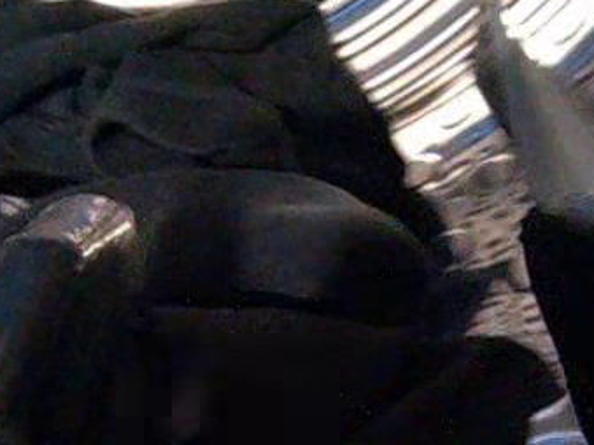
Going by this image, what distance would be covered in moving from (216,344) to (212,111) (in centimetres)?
13.5

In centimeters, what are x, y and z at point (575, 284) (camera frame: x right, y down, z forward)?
(3.4, 0.8, 9.1)

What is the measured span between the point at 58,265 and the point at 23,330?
0.034 ft

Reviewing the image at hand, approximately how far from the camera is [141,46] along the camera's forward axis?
0.256 meters

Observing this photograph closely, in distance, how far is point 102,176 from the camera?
0.219 m

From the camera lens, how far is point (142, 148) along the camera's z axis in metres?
0.223

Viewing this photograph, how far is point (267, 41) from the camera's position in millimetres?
305

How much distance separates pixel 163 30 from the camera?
263 mm

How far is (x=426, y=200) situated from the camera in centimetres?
37.4

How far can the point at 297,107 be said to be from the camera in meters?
0.288

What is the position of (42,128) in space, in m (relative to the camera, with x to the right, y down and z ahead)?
(-0.089, -0.033, 0.239)

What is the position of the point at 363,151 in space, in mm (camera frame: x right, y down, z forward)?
(29, -31, 319)

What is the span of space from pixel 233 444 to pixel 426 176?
0.970 feet

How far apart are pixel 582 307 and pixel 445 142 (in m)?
0.308

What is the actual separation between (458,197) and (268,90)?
13.0 centimetres

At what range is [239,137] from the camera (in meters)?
0.232

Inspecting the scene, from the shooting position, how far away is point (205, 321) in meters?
0.116

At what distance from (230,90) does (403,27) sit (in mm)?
200
